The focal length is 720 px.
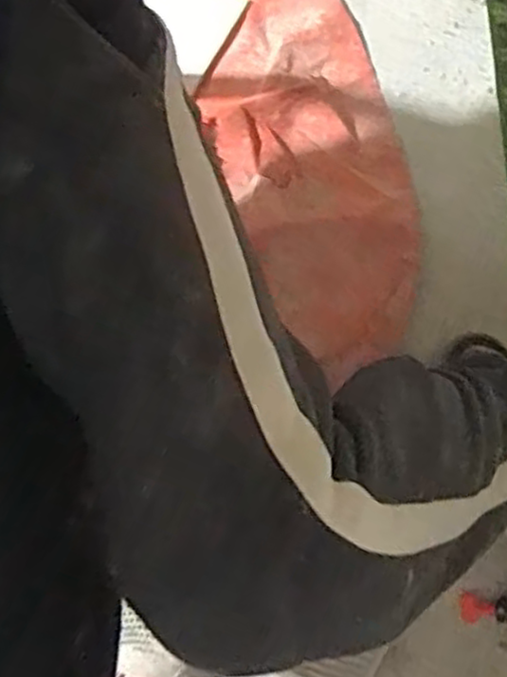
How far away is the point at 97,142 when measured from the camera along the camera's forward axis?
41.3 centimetres

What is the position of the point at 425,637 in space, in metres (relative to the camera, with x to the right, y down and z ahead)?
(0.171, 0.284, 0.719)

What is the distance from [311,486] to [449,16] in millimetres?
702

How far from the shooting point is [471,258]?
778 millimetres

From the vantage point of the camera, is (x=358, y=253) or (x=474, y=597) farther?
(x=358, y=253)

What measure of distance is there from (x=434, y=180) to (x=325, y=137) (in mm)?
134

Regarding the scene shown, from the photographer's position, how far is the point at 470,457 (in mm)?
428

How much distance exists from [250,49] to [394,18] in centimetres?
17.9

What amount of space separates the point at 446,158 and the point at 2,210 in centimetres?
53.9

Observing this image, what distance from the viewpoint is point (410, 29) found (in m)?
0.820

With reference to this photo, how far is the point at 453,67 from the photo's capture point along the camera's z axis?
804mm

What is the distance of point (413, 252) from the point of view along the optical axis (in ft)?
2.538

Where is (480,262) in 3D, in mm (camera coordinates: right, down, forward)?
(255, -86, 774)

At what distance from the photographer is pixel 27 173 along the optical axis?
1.348 ft

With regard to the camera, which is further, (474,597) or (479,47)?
(479,47)

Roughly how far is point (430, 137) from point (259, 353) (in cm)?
55.2

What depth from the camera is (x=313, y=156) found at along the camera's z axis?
2.660 ft

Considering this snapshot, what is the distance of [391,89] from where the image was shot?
81.4 centimetres

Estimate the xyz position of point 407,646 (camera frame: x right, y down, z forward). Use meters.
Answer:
(0.155, 0.292, 0.724)

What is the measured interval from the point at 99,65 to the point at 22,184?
0.248 ft
